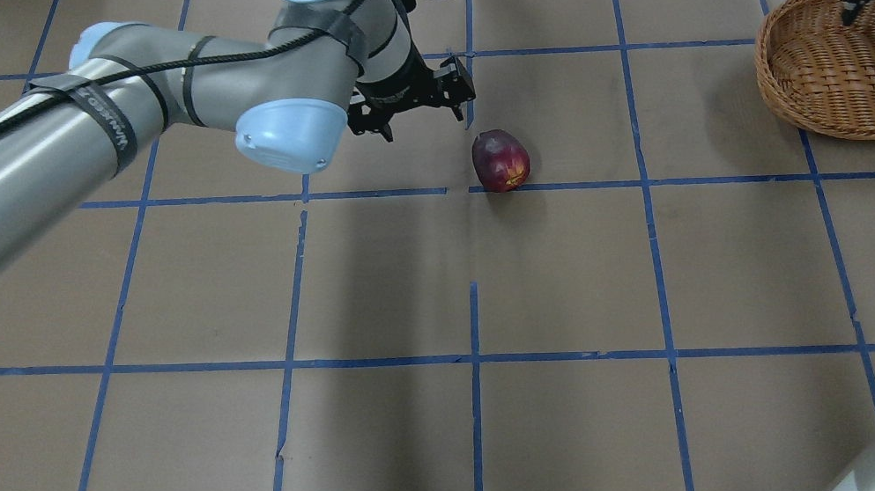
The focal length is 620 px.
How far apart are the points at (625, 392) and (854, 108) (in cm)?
53.5
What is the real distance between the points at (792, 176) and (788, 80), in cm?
14.9
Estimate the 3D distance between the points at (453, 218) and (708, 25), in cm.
52.0
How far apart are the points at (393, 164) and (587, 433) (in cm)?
45.0
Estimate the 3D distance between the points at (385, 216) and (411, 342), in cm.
18.4
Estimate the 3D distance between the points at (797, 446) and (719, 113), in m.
0.457
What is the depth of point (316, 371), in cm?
79.2
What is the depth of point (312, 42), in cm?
46.8
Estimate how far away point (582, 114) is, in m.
0.927
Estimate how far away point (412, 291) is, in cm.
82.7
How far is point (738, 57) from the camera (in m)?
0.943
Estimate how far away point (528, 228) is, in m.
0.858
